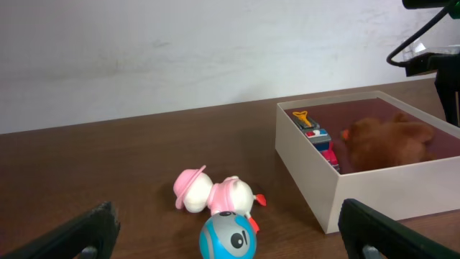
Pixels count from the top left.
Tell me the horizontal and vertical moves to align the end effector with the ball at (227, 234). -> 3 mm left, 113 mm down
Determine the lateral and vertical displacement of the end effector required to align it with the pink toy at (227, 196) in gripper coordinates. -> 4 mm left, 126 mm down
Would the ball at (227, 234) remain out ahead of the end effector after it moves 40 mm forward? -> Yes
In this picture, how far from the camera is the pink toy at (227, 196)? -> 284 mm
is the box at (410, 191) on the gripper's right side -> Yes
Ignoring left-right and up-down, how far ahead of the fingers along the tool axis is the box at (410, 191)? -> 130 mm
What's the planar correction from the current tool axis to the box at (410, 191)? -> 199 mm right, 101 mm down
